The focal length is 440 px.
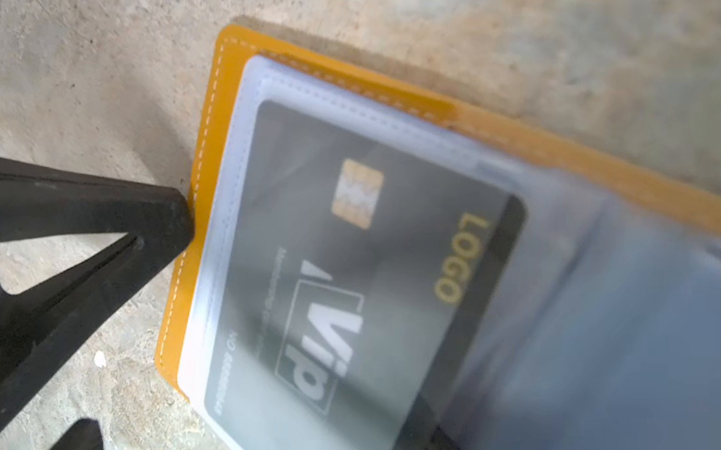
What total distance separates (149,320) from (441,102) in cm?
11.9

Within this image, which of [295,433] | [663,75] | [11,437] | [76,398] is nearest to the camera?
[663,75]

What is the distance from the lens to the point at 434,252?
91mm

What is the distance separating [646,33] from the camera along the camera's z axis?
7.6 cm

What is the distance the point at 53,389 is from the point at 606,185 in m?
0.233

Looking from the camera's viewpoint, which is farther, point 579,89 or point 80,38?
point 80,38

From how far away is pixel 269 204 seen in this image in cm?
10.5

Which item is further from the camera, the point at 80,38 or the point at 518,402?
the point at 80,38

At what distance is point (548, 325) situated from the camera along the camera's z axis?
3.41 inches

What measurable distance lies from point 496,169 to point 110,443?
18.8 centimetres

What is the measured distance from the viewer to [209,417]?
13.5 cm

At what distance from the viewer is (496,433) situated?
9.5 cm

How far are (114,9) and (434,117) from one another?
10.4 centimetres

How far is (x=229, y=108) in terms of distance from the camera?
0.106m

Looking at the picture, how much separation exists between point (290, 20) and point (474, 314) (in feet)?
0.225

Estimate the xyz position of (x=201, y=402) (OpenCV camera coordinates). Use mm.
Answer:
(-51, 52, 136)

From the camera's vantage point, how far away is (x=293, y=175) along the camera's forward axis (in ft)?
0.329

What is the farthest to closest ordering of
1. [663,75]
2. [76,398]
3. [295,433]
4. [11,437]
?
[11,437]
[76,398]
[295,433]
[663,75]

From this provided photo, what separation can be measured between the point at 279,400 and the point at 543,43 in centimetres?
9.5

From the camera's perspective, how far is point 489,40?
84 mm

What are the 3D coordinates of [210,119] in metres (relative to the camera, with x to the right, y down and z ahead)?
(-0.040, -0.026, 0.111)

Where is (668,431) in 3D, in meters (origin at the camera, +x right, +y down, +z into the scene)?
(0.044, 0.028, 0.084)

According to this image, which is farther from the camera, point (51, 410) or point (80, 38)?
point (51, 410)
